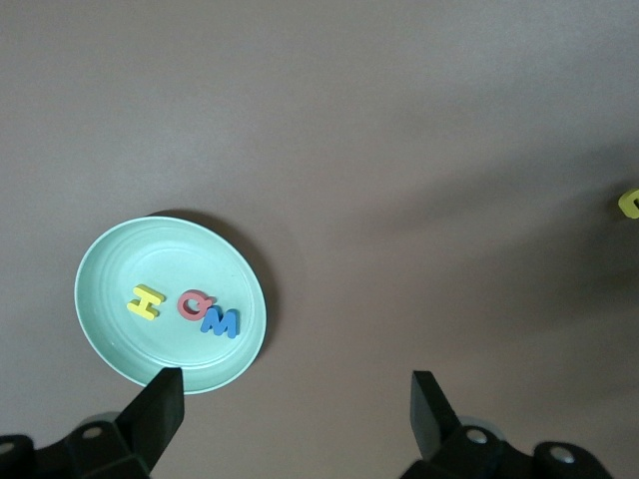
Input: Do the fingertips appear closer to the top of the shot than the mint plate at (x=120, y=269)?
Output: No.
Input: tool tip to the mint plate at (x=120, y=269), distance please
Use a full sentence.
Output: The straight-line distance between the gripper tips and the mint plate at (x=120, y=269) is 12.5 in.
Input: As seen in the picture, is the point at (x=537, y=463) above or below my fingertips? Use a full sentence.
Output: In the picture, the point at (x=537, y=463) is below the fingertips.
